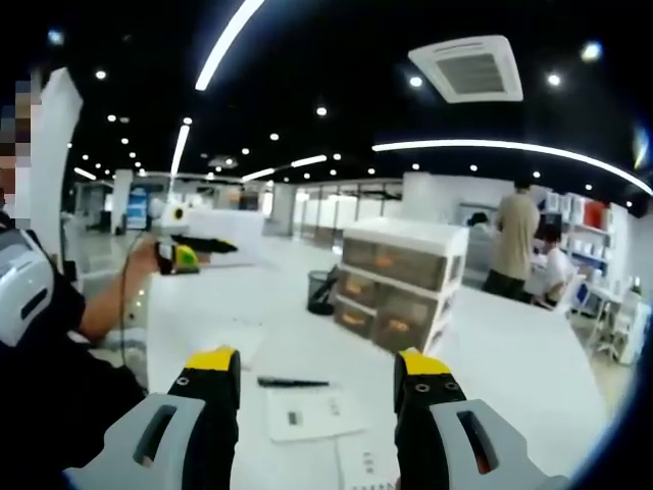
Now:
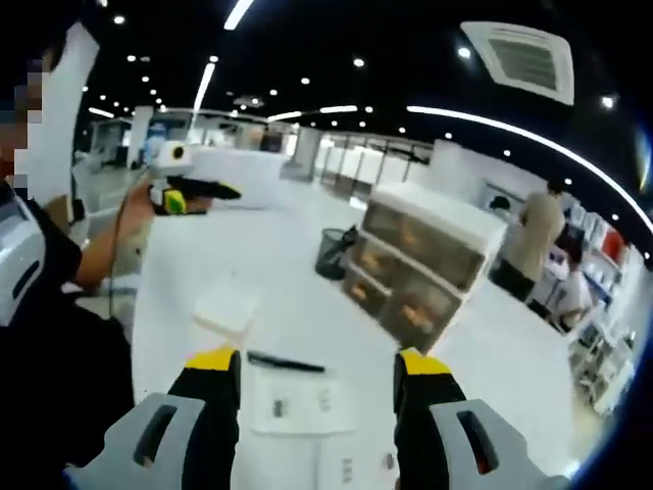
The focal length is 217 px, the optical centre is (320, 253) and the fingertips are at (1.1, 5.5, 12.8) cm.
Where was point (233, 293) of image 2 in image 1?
[237, 334]
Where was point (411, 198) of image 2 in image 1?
[381, 227]
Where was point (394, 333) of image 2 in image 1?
[388, 348]
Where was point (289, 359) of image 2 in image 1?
[296, 379]
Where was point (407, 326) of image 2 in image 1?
[397, 339]
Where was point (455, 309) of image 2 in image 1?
[434, 311]
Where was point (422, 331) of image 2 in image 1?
[411, 339]
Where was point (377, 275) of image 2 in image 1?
[361, 300]
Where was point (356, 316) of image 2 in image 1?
[351, 341]
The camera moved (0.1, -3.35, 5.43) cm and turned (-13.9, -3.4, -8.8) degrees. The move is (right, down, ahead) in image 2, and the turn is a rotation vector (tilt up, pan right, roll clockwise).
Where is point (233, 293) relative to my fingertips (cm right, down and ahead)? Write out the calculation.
Match in image 1: (237, 334)
Lens distortion: too large to triangulate
Estimated depth ~ 34.4 cm
Right of the camera ~ -14.9 cm
Down from the camera ~ 6.9 cm
Offset = (right, down, depth) - fingertips = (-14.9, 6.9, 34.4) - (1.1, 5.5, 12.8) = (-16.0, 1.4, 21.6) cm
Is that point where the fingertips would close? no
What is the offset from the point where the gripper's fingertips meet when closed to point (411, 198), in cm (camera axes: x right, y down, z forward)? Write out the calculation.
Match in image 1: (381, 227)
Lens distortion: too large to triangulate
Estimated depth ~ 30.3 cm
Right of the camera ~ 13.9 cm
Down from the camera ~ -8.3 cm
Offset = (right, down, depth) - fingertips = (13.9, -8.3, 30.3) - (1.1, 5.5, 12.8) = (12.8, -13.8, 17.5) cm
Is that point where the fingertips would close? no
